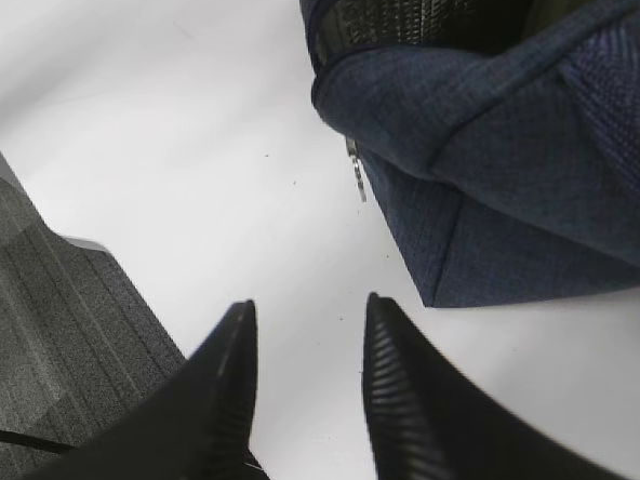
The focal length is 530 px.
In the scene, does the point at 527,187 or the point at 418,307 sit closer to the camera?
the point at 527,187

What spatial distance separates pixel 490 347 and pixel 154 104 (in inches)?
12.72

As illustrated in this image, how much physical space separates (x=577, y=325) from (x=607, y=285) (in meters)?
0.042

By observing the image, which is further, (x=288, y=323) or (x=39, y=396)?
(x=39, y=396)

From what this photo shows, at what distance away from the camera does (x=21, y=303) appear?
4.630ft

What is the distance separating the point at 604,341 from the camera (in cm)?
25.2

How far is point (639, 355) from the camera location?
245mm

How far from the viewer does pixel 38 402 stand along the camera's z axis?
1.242 m

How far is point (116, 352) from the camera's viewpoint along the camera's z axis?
1240 mm

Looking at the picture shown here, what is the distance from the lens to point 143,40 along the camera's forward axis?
0.484 m

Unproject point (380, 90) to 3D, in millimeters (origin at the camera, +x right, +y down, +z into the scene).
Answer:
(18, -45, 158)

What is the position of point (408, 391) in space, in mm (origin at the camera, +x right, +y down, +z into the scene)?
(13, 23, 83)

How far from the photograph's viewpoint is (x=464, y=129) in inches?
5.72

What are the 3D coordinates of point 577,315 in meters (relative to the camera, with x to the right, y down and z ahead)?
(0.124, 0.036, 0.261)

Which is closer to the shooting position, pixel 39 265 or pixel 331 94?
pixel 331 94

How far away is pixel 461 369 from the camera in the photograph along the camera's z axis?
0.264 meters

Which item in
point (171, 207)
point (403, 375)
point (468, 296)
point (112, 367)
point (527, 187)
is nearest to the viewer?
point (403, 375)

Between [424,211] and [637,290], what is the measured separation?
12.4cm

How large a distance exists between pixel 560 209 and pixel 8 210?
178.0cm

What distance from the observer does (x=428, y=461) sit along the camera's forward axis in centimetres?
7.0

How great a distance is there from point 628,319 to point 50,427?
49.80 inches

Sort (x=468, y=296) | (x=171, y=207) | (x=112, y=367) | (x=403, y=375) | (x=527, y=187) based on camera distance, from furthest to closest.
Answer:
(x=112, y=367)
(x=171, y=207)
(x=468, y=296)
(x=527, y=187)
(x=403, y=375)

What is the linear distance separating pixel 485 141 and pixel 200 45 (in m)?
0.370
